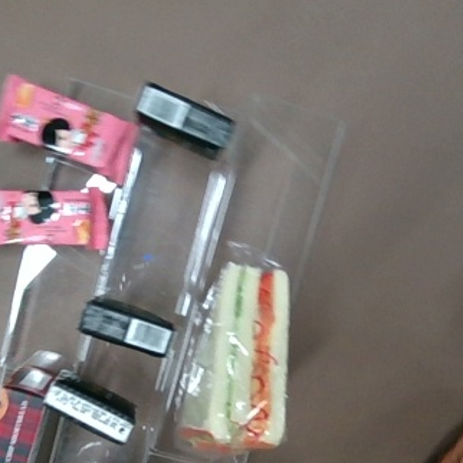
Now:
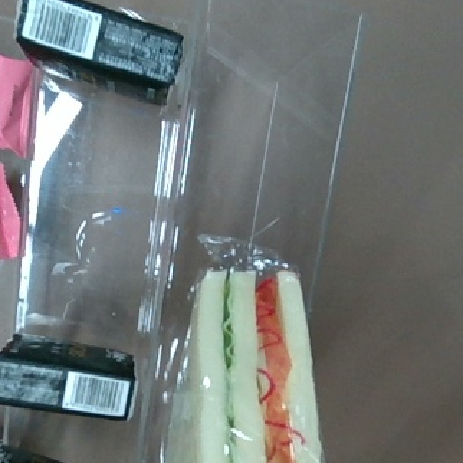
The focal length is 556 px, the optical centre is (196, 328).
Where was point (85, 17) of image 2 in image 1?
[178, 104]
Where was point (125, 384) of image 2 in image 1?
[168, 332]
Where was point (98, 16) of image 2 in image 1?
[186, 104]
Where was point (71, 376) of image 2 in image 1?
[134, 321]
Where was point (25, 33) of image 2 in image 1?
[139, 108]
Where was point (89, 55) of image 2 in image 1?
[177, 126]
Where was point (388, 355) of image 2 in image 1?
[356, 363]
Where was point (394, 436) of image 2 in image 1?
[356, 427]
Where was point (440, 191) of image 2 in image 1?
[405, 246]
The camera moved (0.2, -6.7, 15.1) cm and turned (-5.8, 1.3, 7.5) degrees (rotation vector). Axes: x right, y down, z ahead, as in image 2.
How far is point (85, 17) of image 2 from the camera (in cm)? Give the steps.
In image 1: (178, 104)
Lens distortion: small
Corrected for the turn = (178, 104) rotated by (5.8, -1.3, -7.5) degrees = (130, 41)
Shift in x = 130 - 85 = 45 px
Pixels from centre = 130 - 196 = -66 px
Depth = (focal length * move right - pixels from centre * move ahead) / shift = (556 * 0.2 - (-66) * 15.1) / 45 = (111.2 - (-996.6)) / 45 = 1107.8 / 45 = 24.6 cm
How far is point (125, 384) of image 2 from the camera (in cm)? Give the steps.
In image 1: (168, 332)
Lens distortion: small
Corrected for the turn = (168, 332) rotated by (5.8, -1.3, -7.5) degrees = (152, 280)
Shift in y = 280 - 384 = -104 px
Pixels from centre = 280 - 328 = -48 px
Depth = (focal length * move down - pixels from centre * move ahead) / shift = (556 * (-6.7) - (-48) * 15.1) / (-104) = (-3725.2 - (-724.8)) / (-104) = -3000.4 / (-104) = 28.9 cm
